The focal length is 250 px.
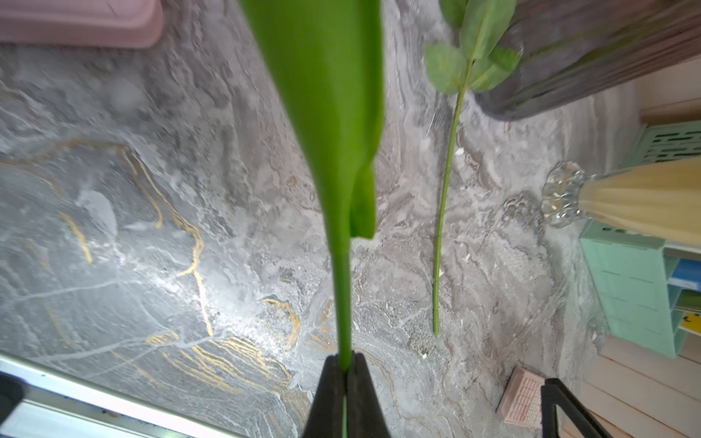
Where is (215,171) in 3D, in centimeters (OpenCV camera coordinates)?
(-9.0, -3.4, 17.1)

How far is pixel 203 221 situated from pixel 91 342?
97 mm

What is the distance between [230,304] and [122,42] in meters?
0.167

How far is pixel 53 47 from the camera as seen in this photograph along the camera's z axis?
0.428 ft

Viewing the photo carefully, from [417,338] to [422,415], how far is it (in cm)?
10.7

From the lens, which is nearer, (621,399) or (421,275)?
(421,275)

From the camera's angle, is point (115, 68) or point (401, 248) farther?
point (401, 248)

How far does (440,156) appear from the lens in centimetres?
25.5

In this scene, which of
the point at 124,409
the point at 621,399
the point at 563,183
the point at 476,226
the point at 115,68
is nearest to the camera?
the point at 115,68

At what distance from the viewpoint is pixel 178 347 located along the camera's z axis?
0.585ft

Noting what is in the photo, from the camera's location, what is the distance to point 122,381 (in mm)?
167

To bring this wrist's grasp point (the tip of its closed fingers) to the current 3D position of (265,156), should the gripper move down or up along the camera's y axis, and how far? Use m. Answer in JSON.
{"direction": "up", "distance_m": 0.098}

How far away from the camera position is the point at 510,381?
38.3 centimetres

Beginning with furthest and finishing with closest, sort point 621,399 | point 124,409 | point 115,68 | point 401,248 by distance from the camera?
point 621,399
point 401,248
point 124,409
point 115,68

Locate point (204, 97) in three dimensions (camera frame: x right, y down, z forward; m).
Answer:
(-0.092, -0.078, 0.162)

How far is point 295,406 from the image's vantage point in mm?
227

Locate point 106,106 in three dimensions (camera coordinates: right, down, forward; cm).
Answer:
(-13.9, -6.4, 14.3)

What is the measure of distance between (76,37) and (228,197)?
104mm

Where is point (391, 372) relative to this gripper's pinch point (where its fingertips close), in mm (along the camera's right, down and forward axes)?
(52, 104, 178)

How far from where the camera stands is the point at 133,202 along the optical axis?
6.09 inches

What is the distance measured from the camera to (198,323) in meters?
0.181

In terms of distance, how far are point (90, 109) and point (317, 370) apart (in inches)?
9.58

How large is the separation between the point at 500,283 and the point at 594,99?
0.968 ft

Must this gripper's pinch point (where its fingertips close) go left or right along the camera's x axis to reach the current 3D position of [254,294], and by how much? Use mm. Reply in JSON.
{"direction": "left", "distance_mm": 72}

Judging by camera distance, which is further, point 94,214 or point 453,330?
point 453,330

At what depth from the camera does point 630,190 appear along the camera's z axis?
27.3 centimetres

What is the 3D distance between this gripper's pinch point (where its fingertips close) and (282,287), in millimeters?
121
